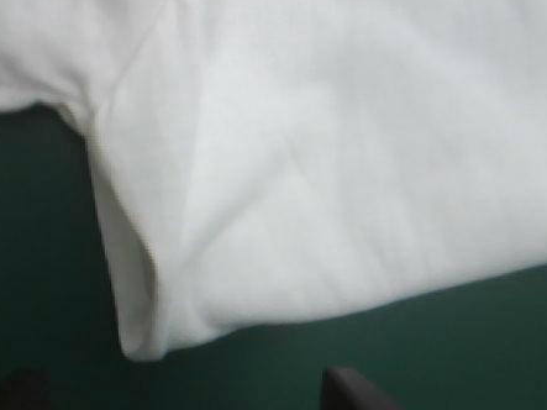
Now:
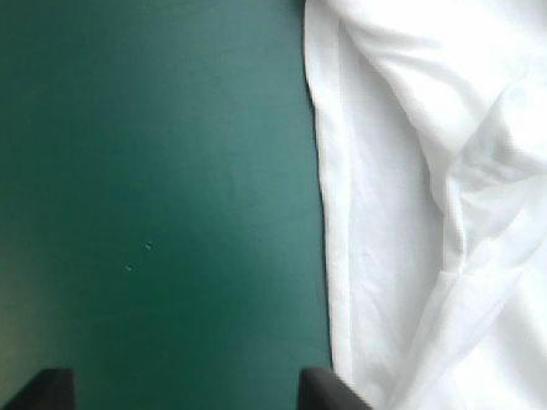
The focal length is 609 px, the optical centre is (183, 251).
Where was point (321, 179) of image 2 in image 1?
out of view
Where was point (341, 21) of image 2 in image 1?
out of view
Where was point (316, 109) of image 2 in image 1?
out of view
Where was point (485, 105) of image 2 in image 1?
out of view
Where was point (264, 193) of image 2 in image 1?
out of view
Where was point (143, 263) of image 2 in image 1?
out of view
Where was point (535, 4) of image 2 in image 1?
out of view
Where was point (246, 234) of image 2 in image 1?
out of view
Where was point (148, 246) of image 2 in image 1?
out of view
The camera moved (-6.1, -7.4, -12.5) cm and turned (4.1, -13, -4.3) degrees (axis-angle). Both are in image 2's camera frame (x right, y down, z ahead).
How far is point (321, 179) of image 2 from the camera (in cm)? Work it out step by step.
Same point in image 1: out of view, so can't triangulate
Depth by eye ≈ 27.5 cm
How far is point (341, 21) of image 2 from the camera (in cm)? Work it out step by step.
Same point in image 1: out of view, so can't triangulate
Depth by eye ≈ 27.1 cm
